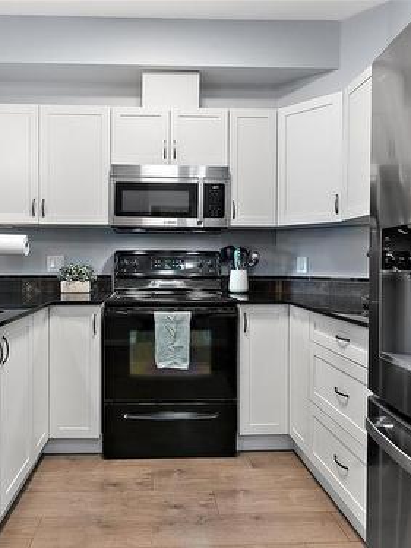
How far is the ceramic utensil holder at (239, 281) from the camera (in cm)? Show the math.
Edge pixels: (238, 269), (238, 294)
Physical size ≈ 16.7 cm
Apparent size = 294 - 269 = 25 px
Focal length ≈ 440 px
Depth = focal length · physical size / apparent size = 440 · 16.7 / 25 = 293.9 cm
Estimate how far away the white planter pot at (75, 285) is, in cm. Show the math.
Edge pixels: (60, 286), (91, 286)
Physical size ≈ 20.7 cm
Apparent size = 91 - 60 = 31 px
Depth = focal length · physical size / apparent size = 440 · 20.7 / 31 = 293.8 cm
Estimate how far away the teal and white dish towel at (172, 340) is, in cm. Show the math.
Edge pixels: (173, 311), (173, 369)
Physical size ≈ 33.3 cm
Apparent size = 369 - 311 = 58 px
Depth = focal length · physical size / apparent size = 440 · 33.3 / 58 = 252.6 cm
